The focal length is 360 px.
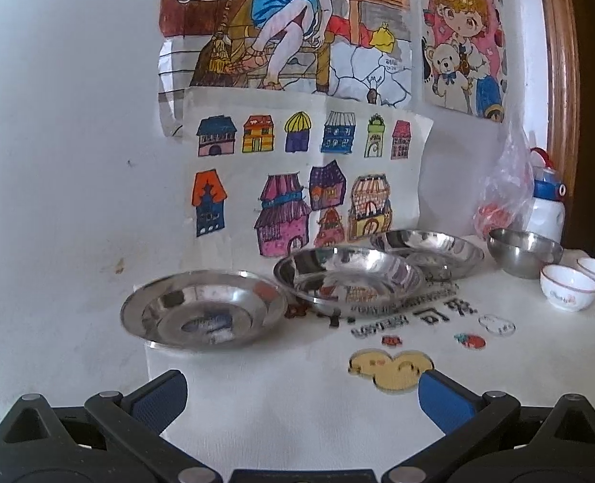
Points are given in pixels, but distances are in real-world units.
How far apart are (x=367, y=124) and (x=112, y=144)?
33.9cm

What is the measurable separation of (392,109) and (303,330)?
0.363 metres

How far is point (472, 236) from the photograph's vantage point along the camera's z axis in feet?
2.093

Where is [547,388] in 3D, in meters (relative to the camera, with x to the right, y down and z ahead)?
(0.207, 0.114, 0.224)

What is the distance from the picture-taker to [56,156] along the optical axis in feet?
1.079

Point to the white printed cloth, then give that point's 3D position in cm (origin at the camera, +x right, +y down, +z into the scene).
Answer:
(298, 402), at (0.1, 11.0, 22.9)

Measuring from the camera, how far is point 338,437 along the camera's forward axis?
19.7 cm

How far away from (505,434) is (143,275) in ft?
1.367

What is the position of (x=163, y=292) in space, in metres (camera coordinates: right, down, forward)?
(-0.138, 0.050, 0.348)

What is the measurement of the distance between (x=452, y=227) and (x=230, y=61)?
1.562ft

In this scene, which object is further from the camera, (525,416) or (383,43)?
(383,43)

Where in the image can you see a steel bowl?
(525, 252)

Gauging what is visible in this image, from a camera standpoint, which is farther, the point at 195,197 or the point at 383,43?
the point at 383,43

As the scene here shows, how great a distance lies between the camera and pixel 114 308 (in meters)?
0.401

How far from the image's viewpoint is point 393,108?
0.506 m

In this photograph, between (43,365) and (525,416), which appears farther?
(43,365)

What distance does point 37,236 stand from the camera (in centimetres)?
33.8

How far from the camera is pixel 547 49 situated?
1.822 feet

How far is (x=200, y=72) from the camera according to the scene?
377 millimetres
